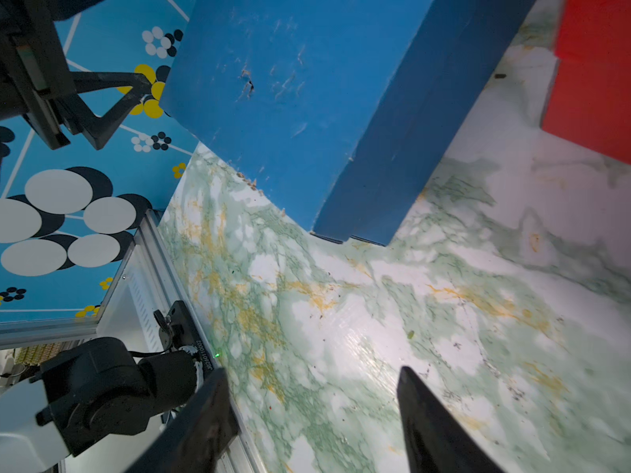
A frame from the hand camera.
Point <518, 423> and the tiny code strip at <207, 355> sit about 13 in from each other.
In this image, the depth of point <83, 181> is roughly 16 in.
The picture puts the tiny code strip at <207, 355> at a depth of 14 in.
